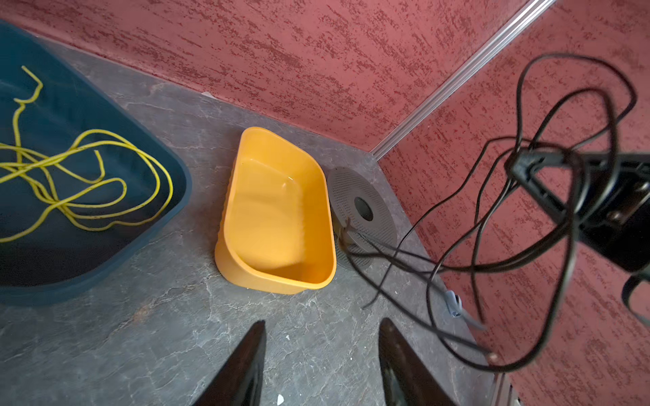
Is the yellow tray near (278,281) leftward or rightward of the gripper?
Left!
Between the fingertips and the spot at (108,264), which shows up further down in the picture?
In the picture, the fingertips appear further down.
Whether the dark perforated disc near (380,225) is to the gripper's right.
Yes
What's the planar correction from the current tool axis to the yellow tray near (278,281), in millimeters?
To center the yellow tray near (278,281) on the tool axis, the gripper moves 47 millimeters to the left and 101 millimeters down.
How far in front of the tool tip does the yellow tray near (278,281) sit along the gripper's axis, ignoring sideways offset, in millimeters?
Still 130 millimeters.
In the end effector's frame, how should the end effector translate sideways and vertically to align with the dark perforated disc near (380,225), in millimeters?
It's 126 millimeters to the right and 168 millimeters down in the gripper's frame.
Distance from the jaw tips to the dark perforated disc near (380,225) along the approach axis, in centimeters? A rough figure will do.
Roughly 34 centimeters ahead of the tips.
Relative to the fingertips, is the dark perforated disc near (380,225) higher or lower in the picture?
In the picture, the dark perforated disc near (380,225) appears higher than the fingertips.
